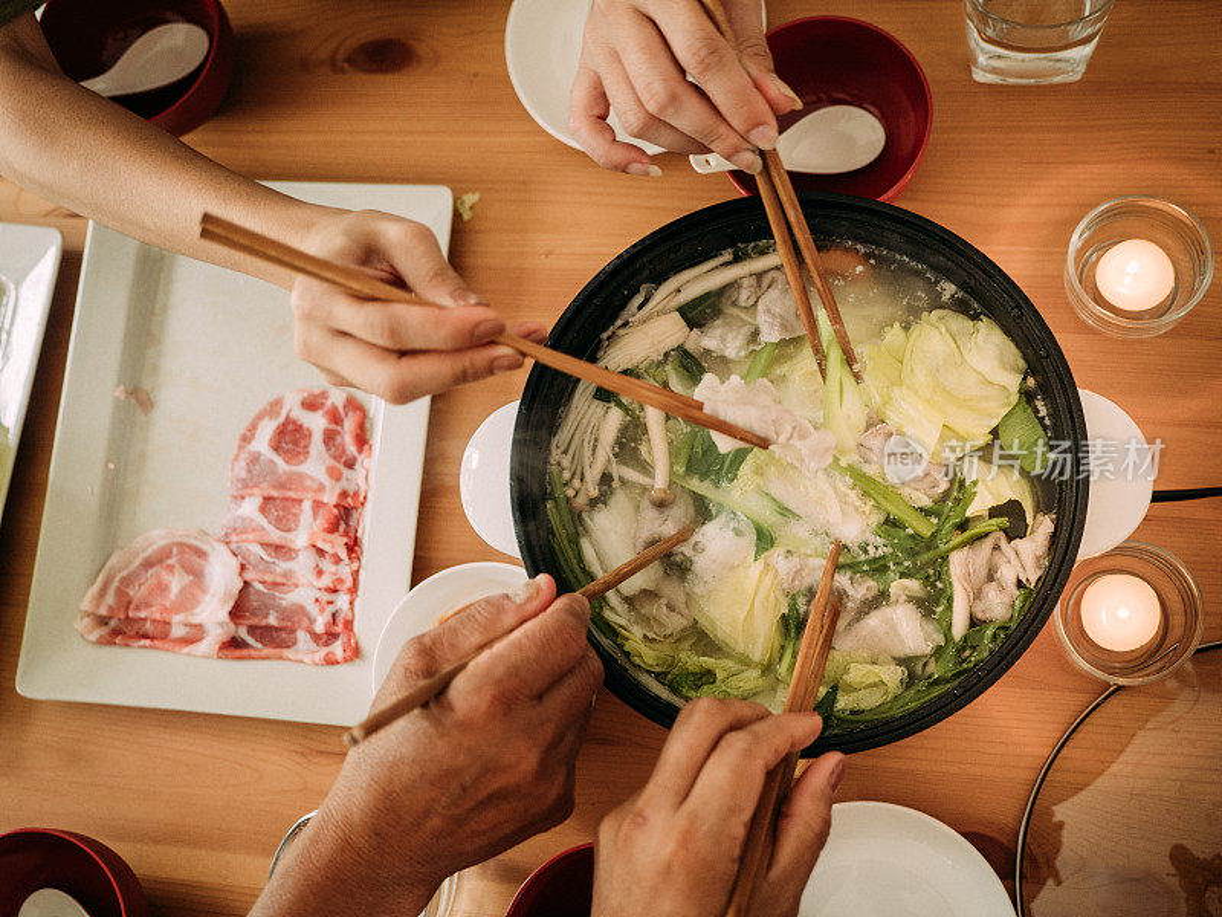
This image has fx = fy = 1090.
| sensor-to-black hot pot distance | 48 centimetres |
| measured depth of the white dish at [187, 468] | 59 centimetres |
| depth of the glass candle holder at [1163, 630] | 50 centimetres |
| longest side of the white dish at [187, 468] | 29 centimetres |
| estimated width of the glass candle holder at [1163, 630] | 7 centimetres |
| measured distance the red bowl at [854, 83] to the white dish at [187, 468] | 40 centimetres |
